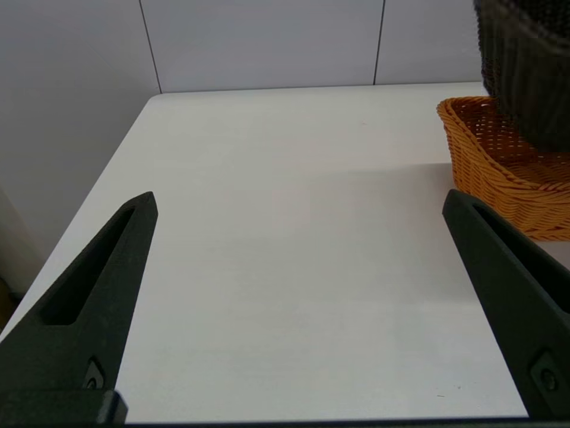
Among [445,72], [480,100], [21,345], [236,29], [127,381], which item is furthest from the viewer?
[445,72]

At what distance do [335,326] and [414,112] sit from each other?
436 mm

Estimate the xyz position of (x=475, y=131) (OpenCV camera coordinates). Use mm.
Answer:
(241, -105, 488)

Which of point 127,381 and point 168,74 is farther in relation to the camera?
point 168,74

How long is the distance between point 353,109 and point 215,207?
0.32m

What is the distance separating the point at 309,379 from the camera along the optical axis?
0.29m

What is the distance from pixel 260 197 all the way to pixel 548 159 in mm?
388

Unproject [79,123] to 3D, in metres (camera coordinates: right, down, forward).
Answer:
(-0.384, -0.169, 0.707)

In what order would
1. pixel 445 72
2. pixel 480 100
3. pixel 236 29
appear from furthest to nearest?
pixel 445 72 → pixel 236 29 → pixel 480 100

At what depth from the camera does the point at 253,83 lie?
0.69 m

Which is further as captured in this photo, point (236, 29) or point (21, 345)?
point (236, 29)

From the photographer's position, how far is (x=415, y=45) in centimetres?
67.1

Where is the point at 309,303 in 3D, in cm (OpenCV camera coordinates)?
(2.2, 8.0, 34.1)

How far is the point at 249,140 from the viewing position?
561mm

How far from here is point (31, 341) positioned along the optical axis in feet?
0.23

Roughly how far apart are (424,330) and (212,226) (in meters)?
0.23

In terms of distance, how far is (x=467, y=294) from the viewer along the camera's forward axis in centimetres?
34.8

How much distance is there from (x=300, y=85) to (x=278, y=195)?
323 millimetres

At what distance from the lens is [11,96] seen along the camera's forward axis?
0.67 metres

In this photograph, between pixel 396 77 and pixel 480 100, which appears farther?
pixel 396 77

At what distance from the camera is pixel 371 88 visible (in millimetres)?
704

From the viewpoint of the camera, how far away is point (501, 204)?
13.96 inches

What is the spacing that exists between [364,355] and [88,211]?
34.1cm
